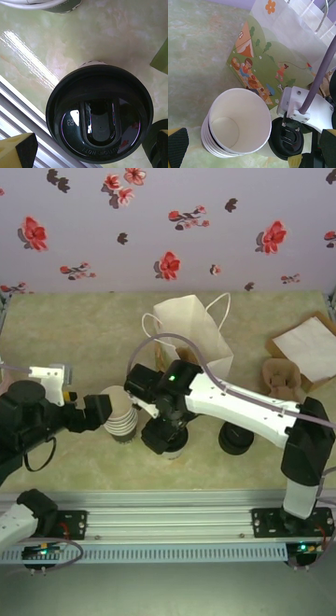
**Question:** displacement to the takeout coffee at (x=98, y=115), fingertip origin, gripper axes
Roughly is fine. Tell me briefly.
**Answer:** It needs 1 mm to the right, 11 mm up and 9 mm forward.

